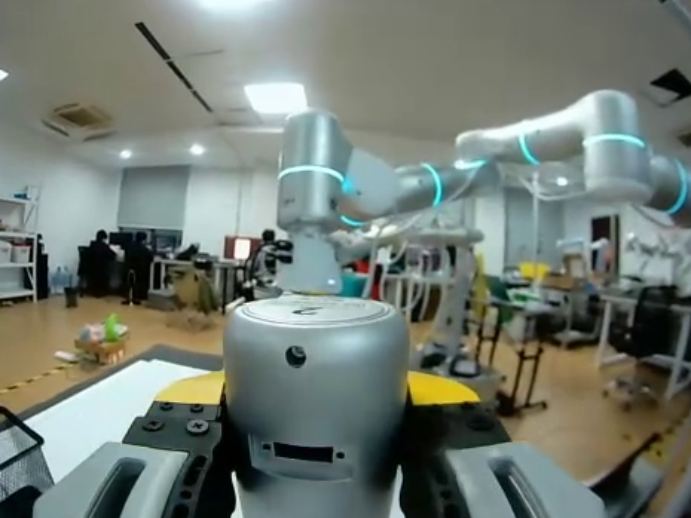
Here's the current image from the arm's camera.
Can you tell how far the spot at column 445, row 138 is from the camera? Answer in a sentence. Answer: The depth at the spot at column 445, row 138 is 3.86 m.
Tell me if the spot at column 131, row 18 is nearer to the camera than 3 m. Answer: Yes
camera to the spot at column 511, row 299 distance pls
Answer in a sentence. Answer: The photo places the spot at column 511, row 299 at a depth of 2.16 m.
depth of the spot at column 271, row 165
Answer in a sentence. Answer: Seen from the camera, the spot at column 271, row 165 lies at a depth of 4.80 m.
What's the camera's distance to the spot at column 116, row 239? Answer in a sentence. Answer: The spot at column 116, row 239 has a depth from the camera of 4.36 m.
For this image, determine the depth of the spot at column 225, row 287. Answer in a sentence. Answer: The depth at the spot at column 225, row 287 is 4.37 m.
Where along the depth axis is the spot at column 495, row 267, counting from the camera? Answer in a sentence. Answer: Looking through the camera, the spot at column 495, row 267 is about 4.25 m away.
